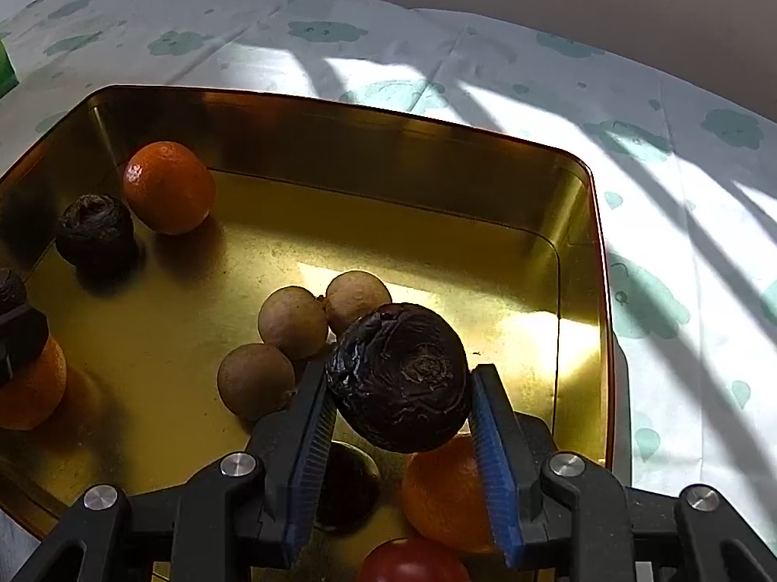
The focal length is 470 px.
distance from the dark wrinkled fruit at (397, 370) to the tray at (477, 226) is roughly 11 cm
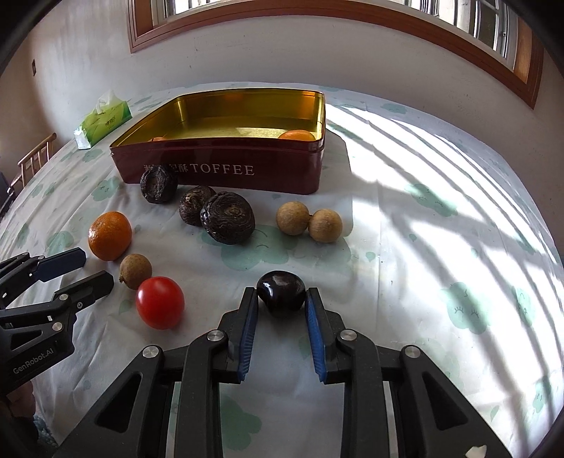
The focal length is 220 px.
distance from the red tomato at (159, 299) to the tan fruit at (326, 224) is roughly 11 cm
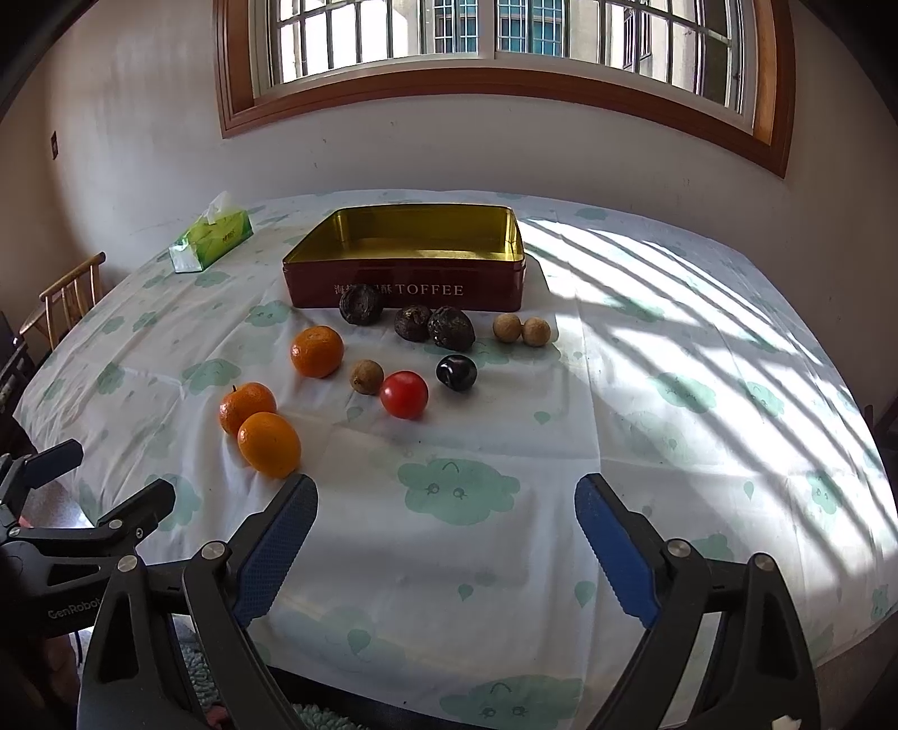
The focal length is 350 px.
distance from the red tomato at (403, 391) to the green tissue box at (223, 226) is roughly 49 cm
